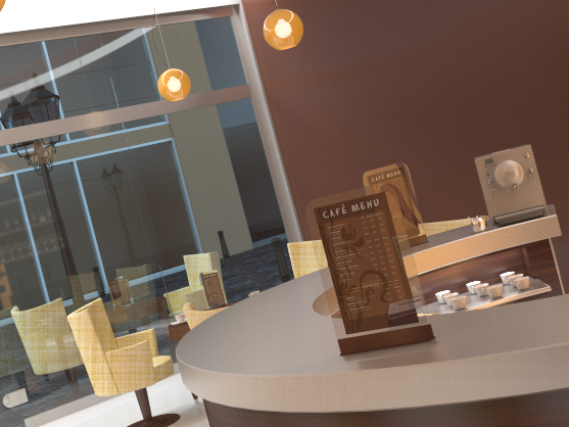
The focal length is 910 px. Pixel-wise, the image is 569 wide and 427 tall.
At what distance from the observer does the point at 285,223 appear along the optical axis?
383 inches

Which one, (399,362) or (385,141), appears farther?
(385,141)

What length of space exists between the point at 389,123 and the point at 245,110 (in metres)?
2.01

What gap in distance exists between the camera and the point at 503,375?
1998 millimetres

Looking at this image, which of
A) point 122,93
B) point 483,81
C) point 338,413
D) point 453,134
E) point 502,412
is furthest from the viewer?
point 122,93

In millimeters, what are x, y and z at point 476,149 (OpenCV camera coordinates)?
(1536, -512, 7255)

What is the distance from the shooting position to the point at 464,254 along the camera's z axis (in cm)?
425

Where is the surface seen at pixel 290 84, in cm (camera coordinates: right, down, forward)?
(6, -133, 926)

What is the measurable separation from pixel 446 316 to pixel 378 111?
5843 millimetres

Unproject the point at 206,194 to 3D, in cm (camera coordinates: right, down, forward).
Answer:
(-79, -19, 924)

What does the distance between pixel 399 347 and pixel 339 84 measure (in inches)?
257

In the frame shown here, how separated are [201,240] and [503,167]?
5198 millimetres

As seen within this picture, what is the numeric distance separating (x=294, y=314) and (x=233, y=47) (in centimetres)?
670

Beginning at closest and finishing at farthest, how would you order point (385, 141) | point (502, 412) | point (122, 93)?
point (502, 412)
point (385, 141)
point (122, 93)

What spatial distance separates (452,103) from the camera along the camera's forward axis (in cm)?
738

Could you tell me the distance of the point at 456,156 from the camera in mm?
7504

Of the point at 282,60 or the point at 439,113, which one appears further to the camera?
the point at 282,60

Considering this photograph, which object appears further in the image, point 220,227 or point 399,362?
point 220,227

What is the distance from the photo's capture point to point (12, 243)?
26.6 feet

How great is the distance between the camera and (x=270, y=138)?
9.73 metres

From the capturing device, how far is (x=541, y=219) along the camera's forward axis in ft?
13.9

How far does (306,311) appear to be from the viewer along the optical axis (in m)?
3.29

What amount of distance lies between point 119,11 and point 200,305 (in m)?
3.02
